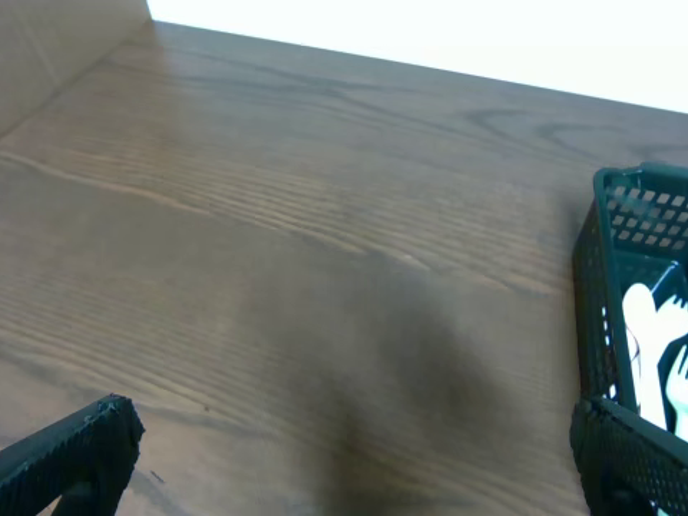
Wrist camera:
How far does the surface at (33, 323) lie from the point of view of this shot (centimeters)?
around 38.8 centimeters
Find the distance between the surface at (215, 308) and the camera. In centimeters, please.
around 39.8 centimeters
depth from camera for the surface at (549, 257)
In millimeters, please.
around 435 millimeters
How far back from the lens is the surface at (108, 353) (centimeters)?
around 37.2 centimeters
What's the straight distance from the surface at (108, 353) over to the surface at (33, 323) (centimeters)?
around 7.6 centimeters
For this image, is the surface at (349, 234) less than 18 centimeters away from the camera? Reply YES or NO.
NO
